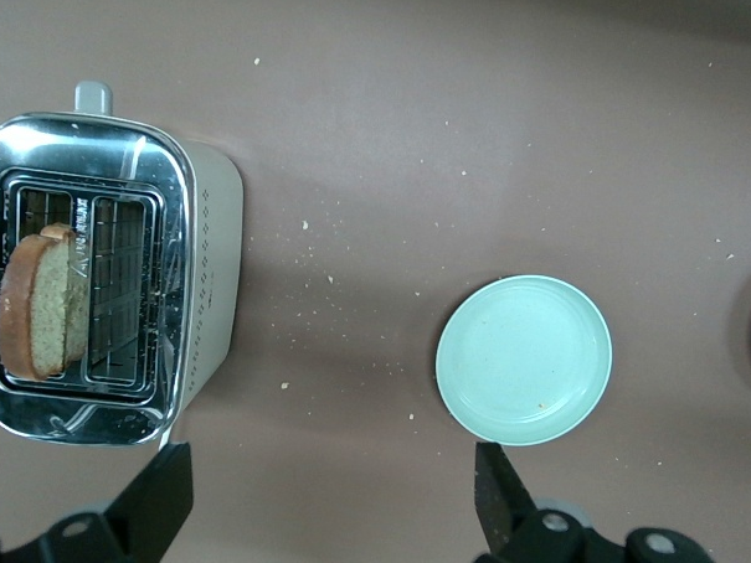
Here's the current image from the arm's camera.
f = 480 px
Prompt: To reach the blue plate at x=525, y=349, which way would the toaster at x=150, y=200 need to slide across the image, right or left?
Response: right

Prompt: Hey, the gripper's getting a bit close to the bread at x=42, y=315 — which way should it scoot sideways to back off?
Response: right

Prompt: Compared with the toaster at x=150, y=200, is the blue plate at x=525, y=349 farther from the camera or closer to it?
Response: farther

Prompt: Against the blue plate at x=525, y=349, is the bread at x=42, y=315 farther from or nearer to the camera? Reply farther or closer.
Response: closer

